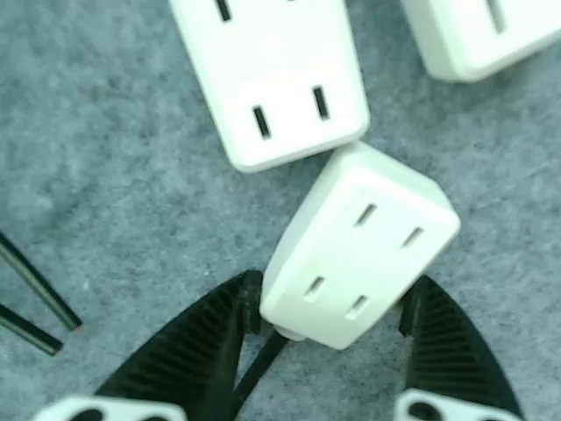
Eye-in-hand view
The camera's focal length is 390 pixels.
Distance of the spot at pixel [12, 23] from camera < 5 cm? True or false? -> False.
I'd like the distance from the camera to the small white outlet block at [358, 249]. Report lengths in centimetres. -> 8.8
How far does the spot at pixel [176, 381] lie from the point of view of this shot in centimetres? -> 8.2
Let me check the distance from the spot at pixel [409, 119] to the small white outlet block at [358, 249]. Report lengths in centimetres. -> 3.5
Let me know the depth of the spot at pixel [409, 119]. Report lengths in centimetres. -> 9.7
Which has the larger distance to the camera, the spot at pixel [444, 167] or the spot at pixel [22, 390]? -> spot at pixel [22, 390]
